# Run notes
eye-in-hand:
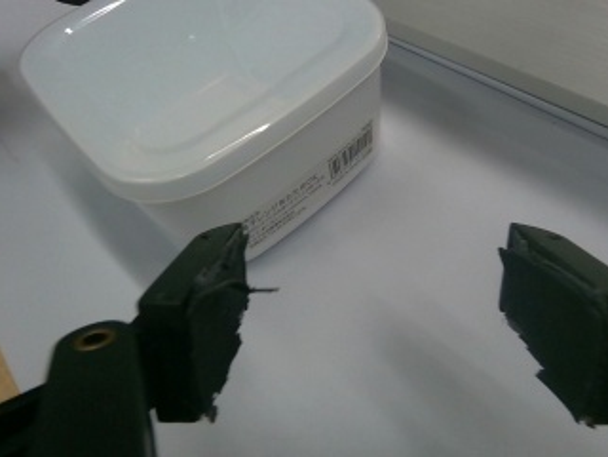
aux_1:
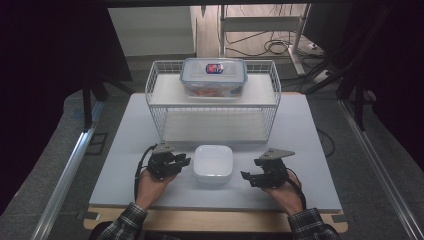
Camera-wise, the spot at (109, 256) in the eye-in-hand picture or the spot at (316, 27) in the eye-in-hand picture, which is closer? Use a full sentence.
In the comparison between the spot at (109, 256) in the eye-in-hand picture and the spot at (316, 27) in the eye-in-hand picture, the closer to the camera is the spot at (316, 27) in the eye-in-hand picture.
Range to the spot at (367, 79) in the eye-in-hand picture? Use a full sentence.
The distance between the camera and the spot at (367, 79) in the eye-in-hand picture comes out to 14.4cm.
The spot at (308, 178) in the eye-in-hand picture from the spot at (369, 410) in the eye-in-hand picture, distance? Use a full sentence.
The vector from the spot at (308, 178) in the eye-in-hand picture to the spot at (369, 410) in the eye-in-hand picture has a length of 8.5cm.
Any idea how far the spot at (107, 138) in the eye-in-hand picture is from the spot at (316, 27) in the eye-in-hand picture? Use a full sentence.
The spot at (107, 138) in the eye-in-hand picture and the spot at (316, 27) in the eye-in-hand picture sit about 8.1cm from each other.
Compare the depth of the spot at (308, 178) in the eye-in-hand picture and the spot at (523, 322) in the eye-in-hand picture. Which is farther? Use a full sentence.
Of the two, the spot at (308, 178) in the eye-in-hand picture and the spot at (523, 322) in the eye-in-hand picture, the farther is the spot at (308, 178) in the eye-in-hand picture.
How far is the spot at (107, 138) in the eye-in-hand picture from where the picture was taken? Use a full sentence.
Looking through the camera, the spot at (107, 138) in the eye-in-hand picture is about 12.7cm away.
